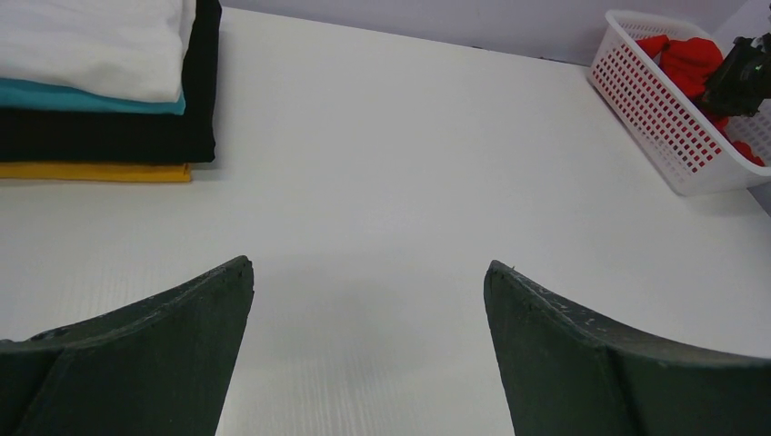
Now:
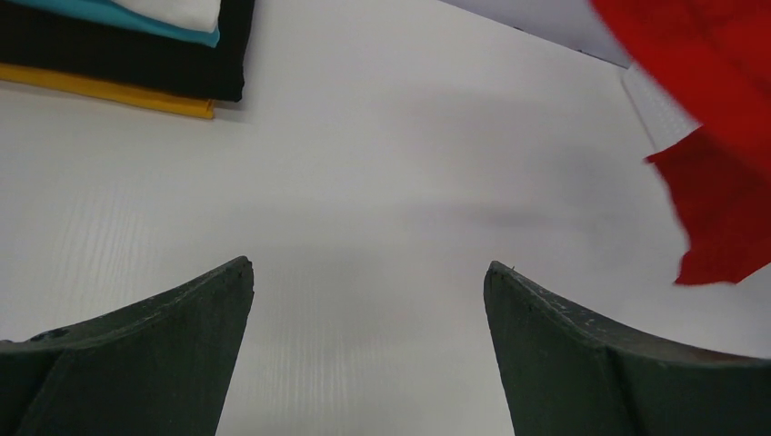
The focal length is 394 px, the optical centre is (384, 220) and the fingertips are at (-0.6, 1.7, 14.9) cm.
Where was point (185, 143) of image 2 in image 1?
[166, 209]
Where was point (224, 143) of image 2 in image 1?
[204, 203]
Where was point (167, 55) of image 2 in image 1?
[138, 130]
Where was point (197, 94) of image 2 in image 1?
[172, 160]
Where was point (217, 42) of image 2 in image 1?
[184, 109]
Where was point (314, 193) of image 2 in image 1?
[299, 235]
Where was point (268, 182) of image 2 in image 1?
[252, 231]
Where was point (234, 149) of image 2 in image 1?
[214, 206]
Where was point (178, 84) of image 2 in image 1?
[152, 154]
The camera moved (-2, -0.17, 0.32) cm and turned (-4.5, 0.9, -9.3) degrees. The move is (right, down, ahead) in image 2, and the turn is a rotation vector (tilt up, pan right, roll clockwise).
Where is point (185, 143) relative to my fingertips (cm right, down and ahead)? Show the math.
In image 1: (166, 209)
Lens distortion: small
With the camera's turn undone = (166, 209) rotated by (4.5, -0.9, 9.3) degrees = (163, 141)
Disparity in x = 163 - 185 = -22 px
Pixels from centre = 163 - 384 = -221 px
Depth = (focal length × move right - pixels from centre × move ahead) / disparity = (394 × (-2) - (-221) × 0.32) / (-22) = (-788 - (-70.72)) / (-22) = -717.28 / (-22) = 32.6 cm
Right of the camera ≈ -16.7 cm
Down from the camera ≈ -6.4 cm
From the fingertips = (right, down, depth) - fingertips = (-16.7, -6.4, 32.6) - (-0.6, 1.7, 14.9) = (-16.1, -8.1, 17.7) cm
If I closed now, would that point be between the fingertips? no
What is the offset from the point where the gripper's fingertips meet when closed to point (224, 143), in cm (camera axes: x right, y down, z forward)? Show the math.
In image 1: (204, 203)
Lens distortion: small
With the camera's turn undone = (204, 203) rotated by (4.5, -0.9, 9.3) degrees = (202, 142)
Disparity in x = 202 - 224 = -22 px
Pixels from centre = 202 - 384 = -182 px
Depth = (focal length × move right - pixels from centre × move ahead) / disparity = (394 × (-2) - (-182) × 0.32) / (-22) = (-788 - (-58.24)) / (-22) = -729.76 / (-22) = 33.2 cm
Right of the camera = (x - centre x) × depth / focal length = (224 - 384) × 33.2 / 394 = -13.5 cm
Down from the camera = (y - centre y) × depth / focal length = (143 - 220) × 33.2 / 394 = -6.5 cm
From the fingertips = (right, down, depth) - fingertips = (-13.5, -6.5, 33.2) - (-0.6, 1.7, 14.9) = (-12.9, -8.2, 18.3) cm
If I closed now, would that point be between the fingertips? no
